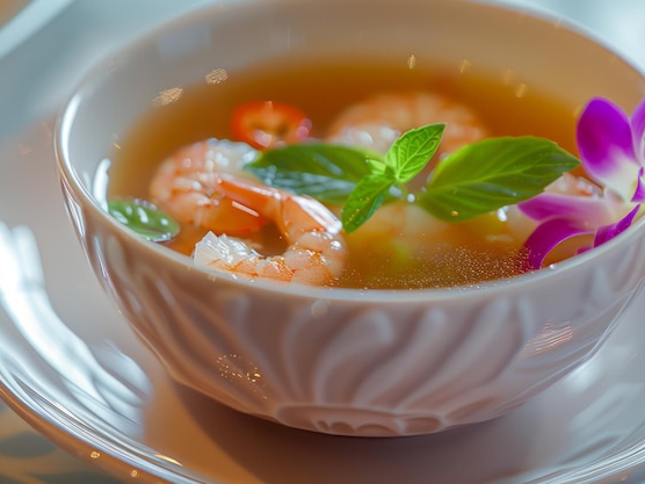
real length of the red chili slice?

Roughly 1.9 cm.

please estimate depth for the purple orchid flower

The purple orchid flower sits about 29.0 cm away.

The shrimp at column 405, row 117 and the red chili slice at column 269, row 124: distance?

About 3.3 cm.

